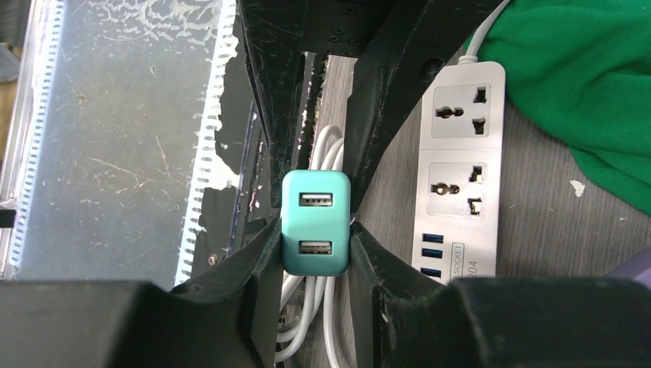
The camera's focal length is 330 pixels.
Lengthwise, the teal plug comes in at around 0.039 metres.
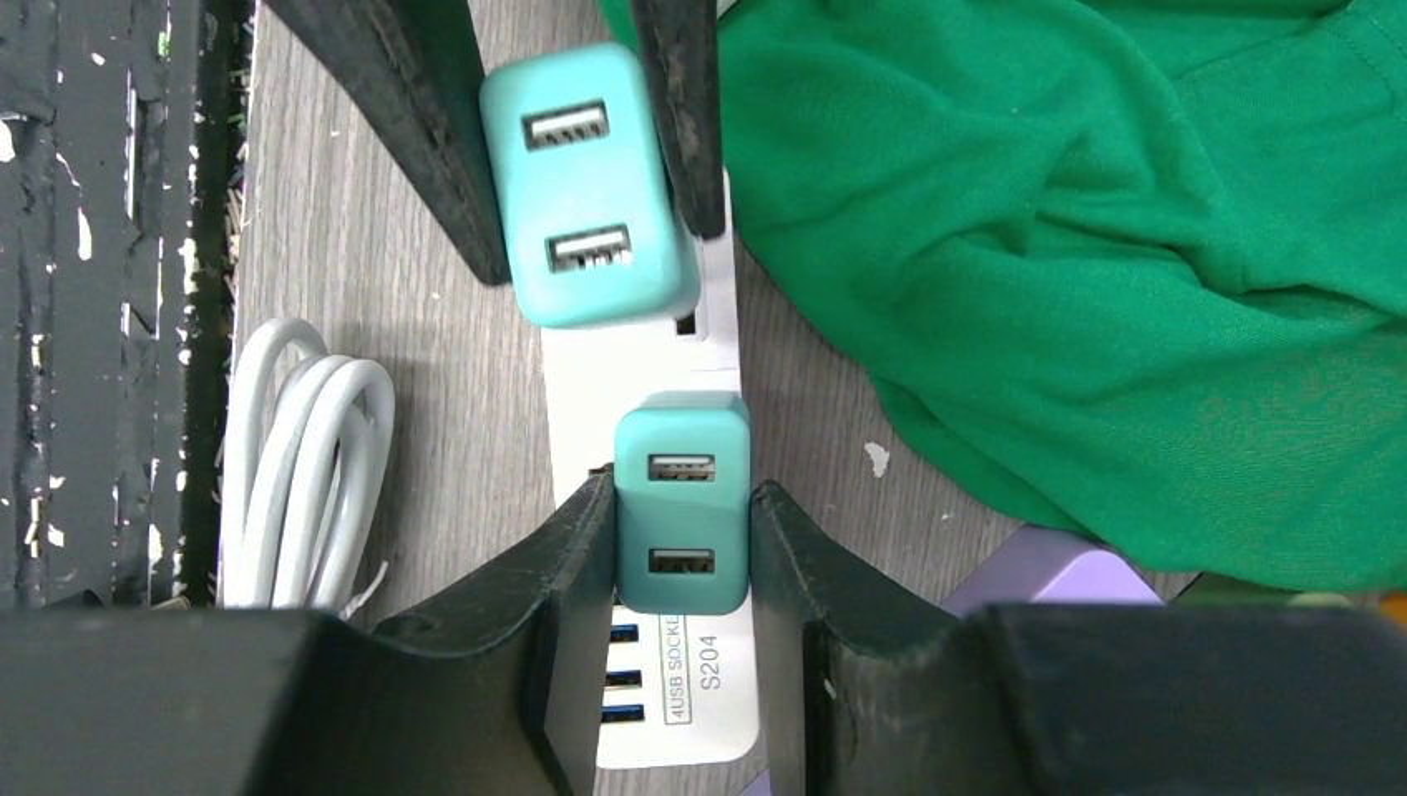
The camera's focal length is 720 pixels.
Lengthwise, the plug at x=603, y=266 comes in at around 0.039 metres.
